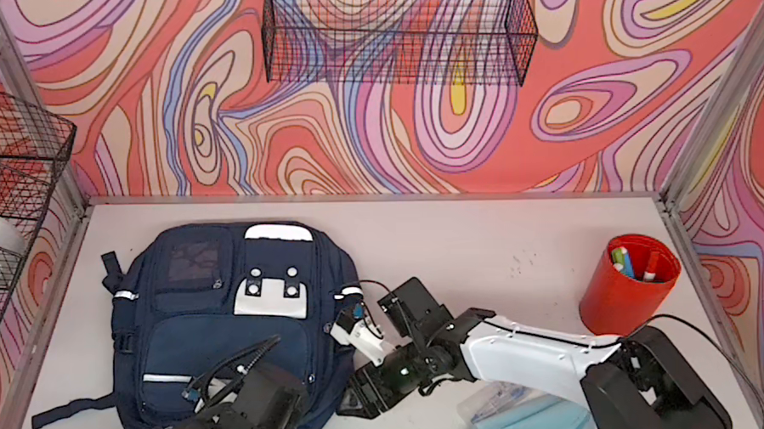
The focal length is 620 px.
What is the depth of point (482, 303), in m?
1.074
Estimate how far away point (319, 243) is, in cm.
107.2
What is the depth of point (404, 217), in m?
1.281
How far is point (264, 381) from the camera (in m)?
0.657
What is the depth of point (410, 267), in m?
1.133
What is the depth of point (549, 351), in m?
0.604
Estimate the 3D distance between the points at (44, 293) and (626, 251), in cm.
101.8
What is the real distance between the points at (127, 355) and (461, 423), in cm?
51.7
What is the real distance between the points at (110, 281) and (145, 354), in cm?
22.5
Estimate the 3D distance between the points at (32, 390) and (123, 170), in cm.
46.2
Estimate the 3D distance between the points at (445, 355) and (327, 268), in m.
0.372
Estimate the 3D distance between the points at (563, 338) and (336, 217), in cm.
72.6
